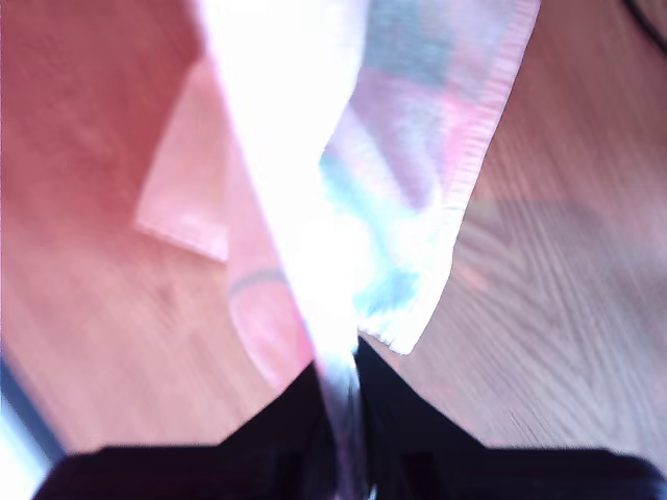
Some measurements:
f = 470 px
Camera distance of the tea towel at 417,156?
The camera sees the tea towel at 417,156 at a depth of 266 mm.
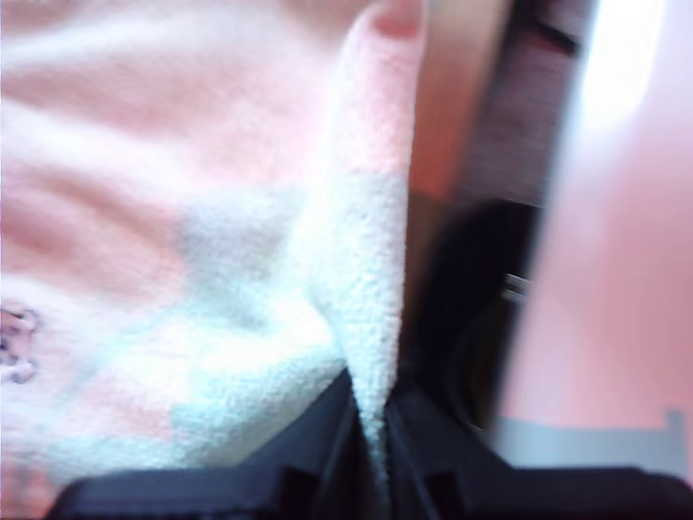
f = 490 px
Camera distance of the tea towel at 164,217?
The camera sees the tea towel at 164,217 at a depth of 168 mm.
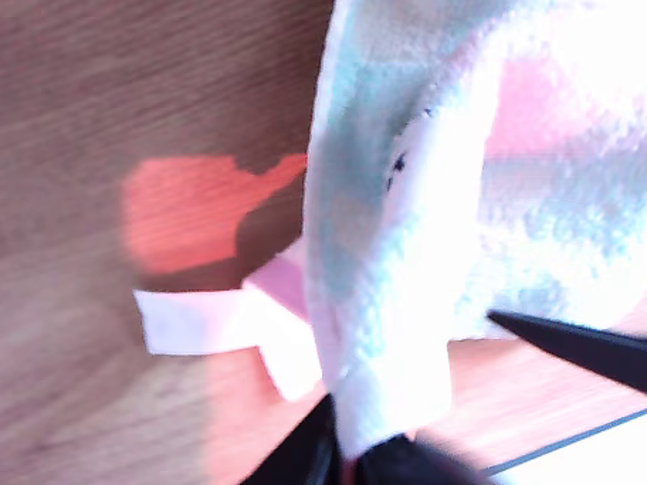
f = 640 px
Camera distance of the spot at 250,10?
The camera sees the spot at 250,10 at a depth of 193 mm.
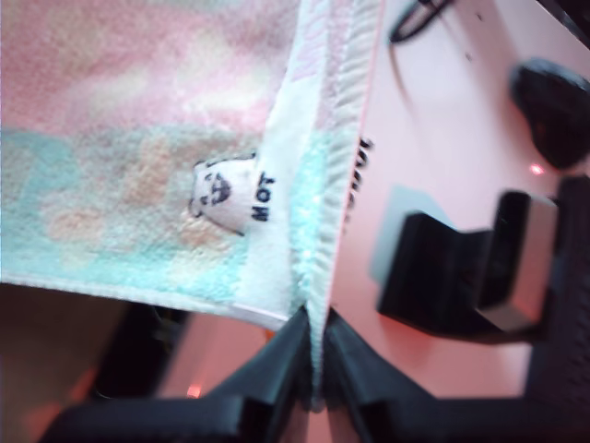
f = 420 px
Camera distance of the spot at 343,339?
The camera sees the spot at 343,339 at a depth of 104 mm.
